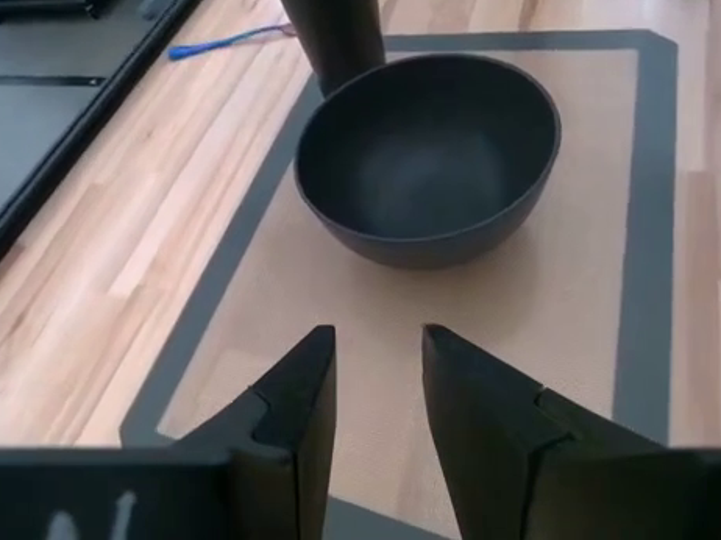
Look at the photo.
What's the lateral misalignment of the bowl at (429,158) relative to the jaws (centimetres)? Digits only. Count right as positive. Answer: 5.4
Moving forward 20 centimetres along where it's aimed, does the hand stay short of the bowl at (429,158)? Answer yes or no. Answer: yes
